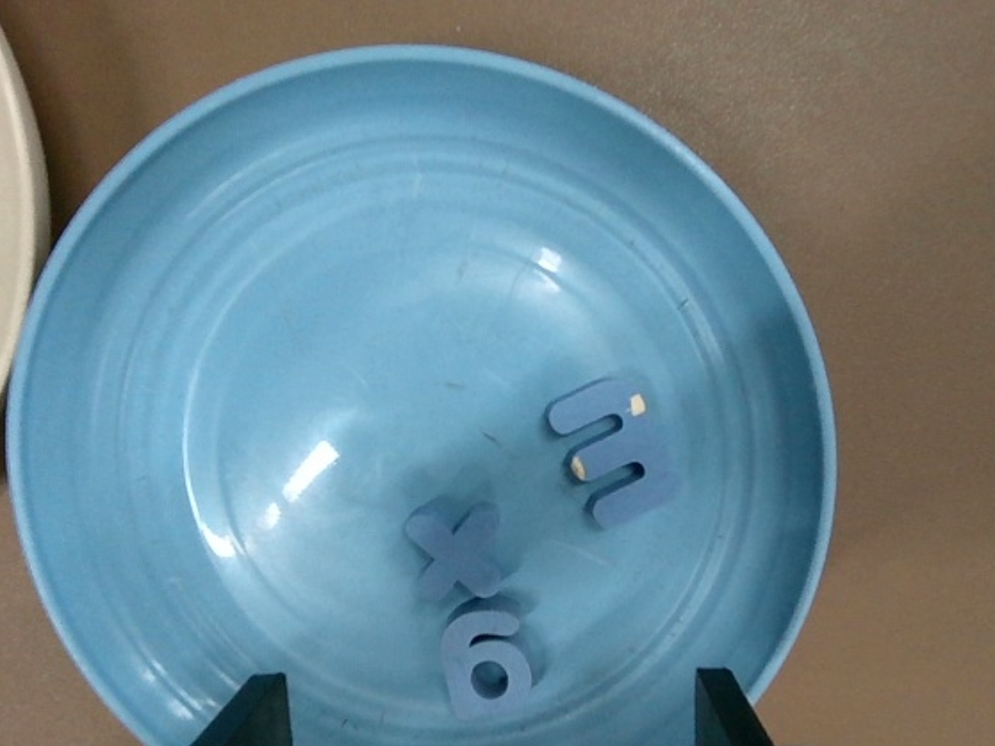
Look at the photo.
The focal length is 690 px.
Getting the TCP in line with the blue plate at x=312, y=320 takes 48 mm left and 86 mm up.
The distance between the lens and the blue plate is 181 mm.
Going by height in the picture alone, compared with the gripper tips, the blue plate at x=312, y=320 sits higher.
